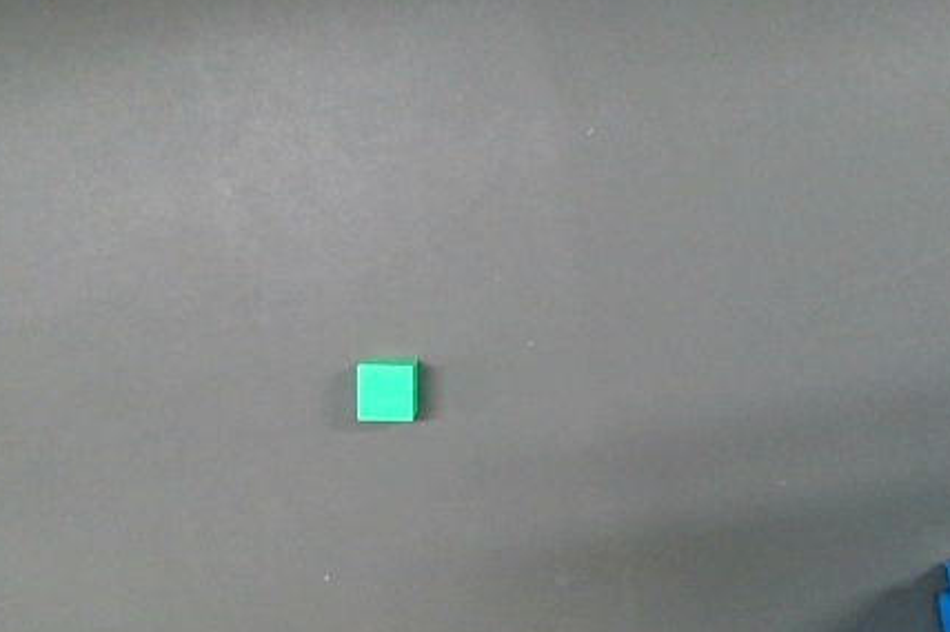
The green cube is approximately 1.5 inches in width.
From the viewpoint of this photo, the green cube is 21.6 inches away.
